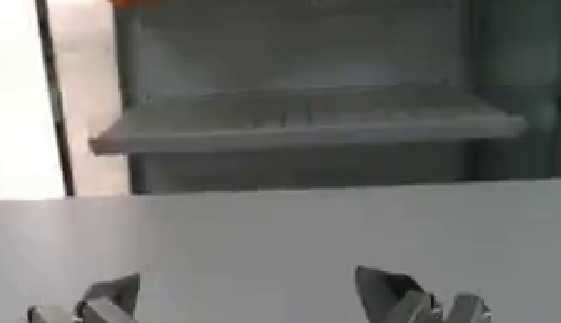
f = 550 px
The scene depth at point <105, 180> is 168 centimetres.
Of point <69, 90> and point <330, 104>, the camera is closer to point <330, 104>.
The estimated depth of point <173, 227> from the camera is 53 centimetres.
In camera coordinates, point <303, 129> has a depth of 115 centimetres.
Along the camera's viewing axis, point <466, 267> is 43 centimetres out.
